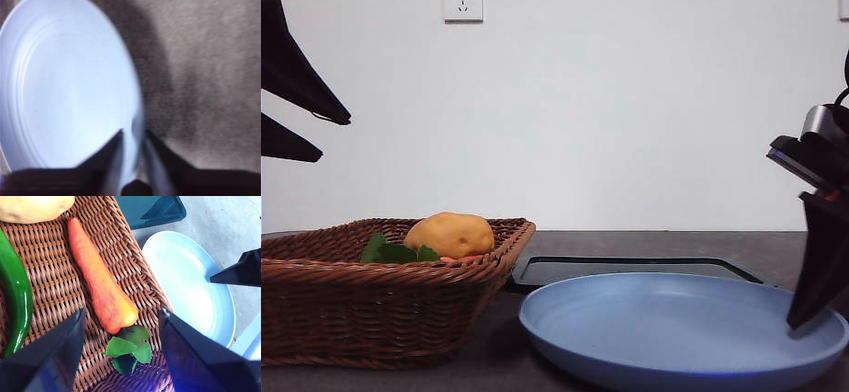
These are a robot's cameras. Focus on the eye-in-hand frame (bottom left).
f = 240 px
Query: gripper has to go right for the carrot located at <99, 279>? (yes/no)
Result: no
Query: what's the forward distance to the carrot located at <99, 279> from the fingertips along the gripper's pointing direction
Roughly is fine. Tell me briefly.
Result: 124 mm more.
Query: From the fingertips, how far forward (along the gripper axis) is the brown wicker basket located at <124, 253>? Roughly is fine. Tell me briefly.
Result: 161 mm from the fingertips.
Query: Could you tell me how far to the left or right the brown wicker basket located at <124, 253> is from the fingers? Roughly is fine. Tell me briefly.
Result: From here, 2 mm right.
